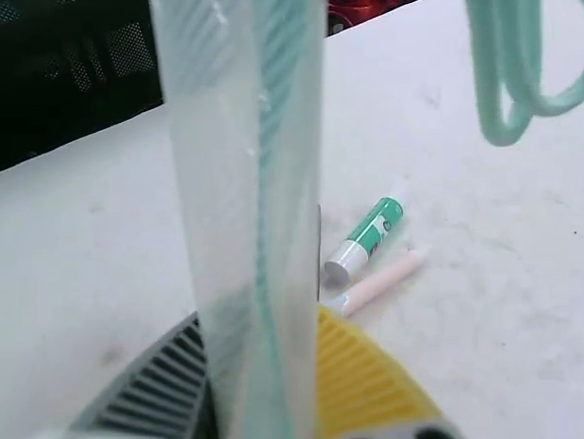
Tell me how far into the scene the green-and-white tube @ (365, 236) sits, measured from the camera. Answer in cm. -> approx. 29.1cm
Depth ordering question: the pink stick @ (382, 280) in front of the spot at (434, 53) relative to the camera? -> yes
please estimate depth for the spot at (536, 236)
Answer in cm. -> approx. 29.4cm
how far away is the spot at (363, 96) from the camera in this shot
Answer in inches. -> approx. 17.7in
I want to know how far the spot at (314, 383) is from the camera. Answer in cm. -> approx. 12.4cm
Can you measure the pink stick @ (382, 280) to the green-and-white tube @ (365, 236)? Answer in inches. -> approx. 1.2in
